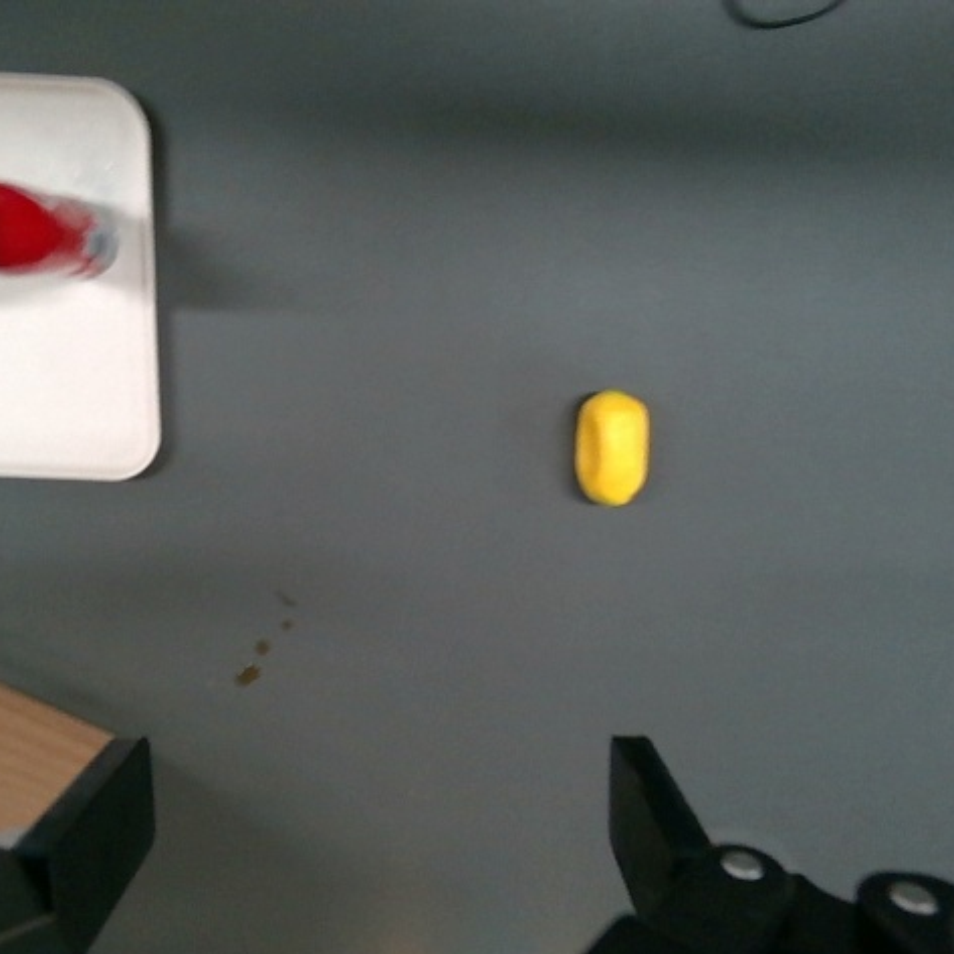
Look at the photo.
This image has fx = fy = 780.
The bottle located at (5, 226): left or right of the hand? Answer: Left.
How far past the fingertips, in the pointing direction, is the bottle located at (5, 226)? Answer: Approximately 268 millimeters.
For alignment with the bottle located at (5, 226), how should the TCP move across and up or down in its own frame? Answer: 209 millimeters to the left and 155 millimeters up.
